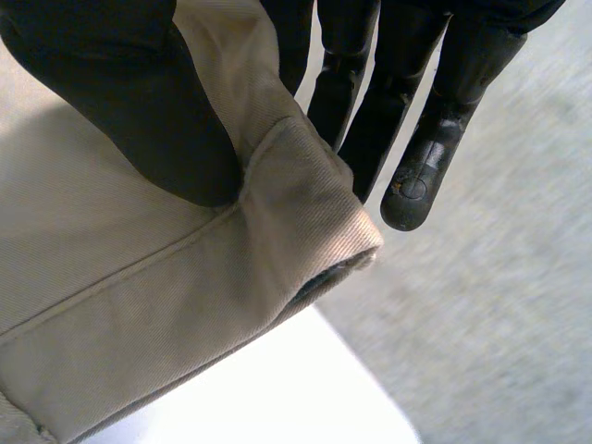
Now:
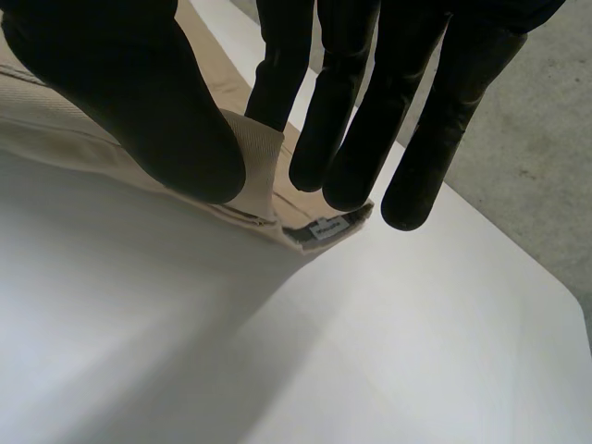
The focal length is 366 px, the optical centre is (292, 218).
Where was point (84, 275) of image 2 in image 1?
out of view
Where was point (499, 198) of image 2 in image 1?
[364, 334]
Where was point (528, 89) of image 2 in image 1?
[395, 243]
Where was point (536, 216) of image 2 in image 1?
[392, 357]
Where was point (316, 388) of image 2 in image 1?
out of view
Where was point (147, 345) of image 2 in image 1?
out of view
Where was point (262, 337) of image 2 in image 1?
out of view
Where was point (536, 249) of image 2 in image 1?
[390, 387]
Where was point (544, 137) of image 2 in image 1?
[404, 287]
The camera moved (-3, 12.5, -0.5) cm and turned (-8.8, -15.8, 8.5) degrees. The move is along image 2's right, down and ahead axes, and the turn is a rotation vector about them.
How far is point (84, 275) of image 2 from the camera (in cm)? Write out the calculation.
Same point in image 1: out of view, so can't triangulate
Estimated depth ≈ 24.0 cm
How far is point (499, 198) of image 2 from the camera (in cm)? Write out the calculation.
Same point in image 1: (364, 334)
Lens distortion: small
With the camera's turn undone = (364, 334) rotated by (8.8, 15.8, -8.5) degrees = (487, 263)
Shift in y = 263 - 198 = 65 px
Pixels from centre = 263 - 218 = 45 px
Depth = (focal length · move down - pixels from centre · move ahead) / shift = (366 · 12.5 - 45 · (-0.5)) / 65 = (4575 - (-22.5)) / 65 = 4597.5 / 65 = 70.7 cm
